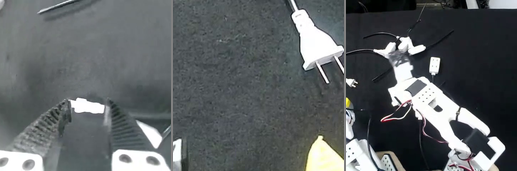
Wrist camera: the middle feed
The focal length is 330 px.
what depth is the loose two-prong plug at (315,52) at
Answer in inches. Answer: 8
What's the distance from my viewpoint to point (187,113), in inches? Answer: 8
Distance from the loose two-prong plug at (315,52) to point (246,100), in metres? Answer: 0.05
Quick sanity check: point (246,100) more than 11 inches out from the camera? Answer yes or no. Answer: no
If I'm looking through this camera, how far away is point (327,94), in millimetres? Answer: 214
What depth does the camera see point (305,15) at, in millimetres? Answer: 223
